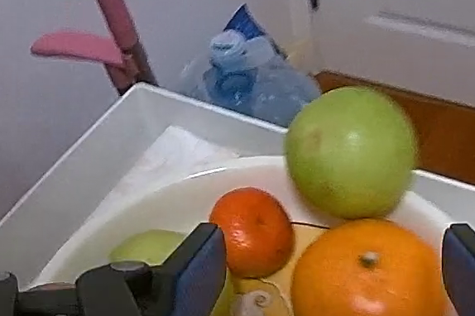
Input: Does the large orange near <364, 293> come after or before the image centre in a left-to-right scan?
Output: after
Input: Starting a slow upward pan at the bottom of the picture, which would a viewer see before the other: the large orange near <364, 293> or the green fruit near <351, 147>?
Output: the large orange
